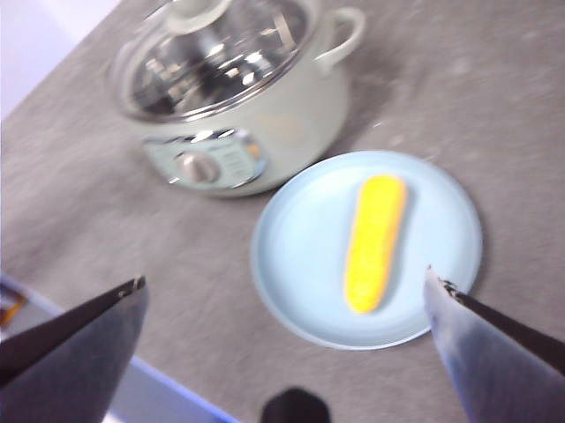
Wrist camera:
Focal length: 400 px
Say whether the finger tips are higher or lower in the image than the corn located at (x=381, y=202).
lower
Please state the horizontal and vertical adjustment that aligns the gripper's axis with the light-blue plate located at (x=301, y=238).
0.5 in right; 3.9 in down
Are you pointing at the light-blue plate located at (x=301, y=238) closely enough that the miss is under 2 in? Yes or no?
no
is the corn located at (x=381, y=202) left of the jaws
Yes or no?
no
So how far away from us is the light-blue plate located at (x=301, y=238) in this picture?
about 15.7 in
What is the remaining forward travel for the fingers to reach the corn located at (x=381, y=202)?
about 8.4 in
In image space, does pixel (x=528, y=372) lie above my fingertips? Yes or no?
no
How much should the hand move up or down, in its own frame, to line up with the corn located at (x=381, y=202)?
1.9 in down
